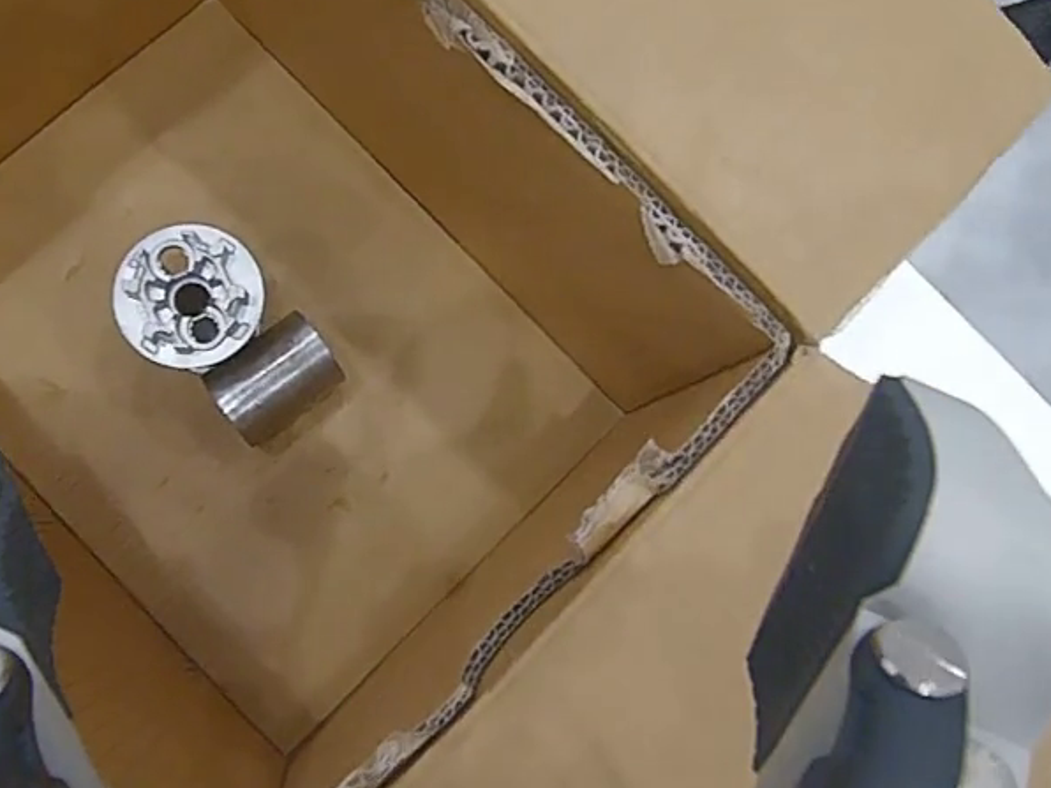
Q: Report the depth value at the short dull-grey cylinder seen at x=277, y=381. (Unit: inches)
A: ~13.6 inches
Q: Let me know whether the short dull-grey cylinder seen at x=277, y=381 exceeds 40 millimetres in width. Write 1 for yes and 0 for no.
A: 1
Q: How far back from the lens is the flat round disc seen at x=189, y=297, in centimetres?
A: ~33.2 centimetres
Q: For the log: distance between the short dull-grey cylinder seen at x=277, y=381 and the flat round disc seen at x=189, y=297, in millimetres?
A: ~48 millimetres
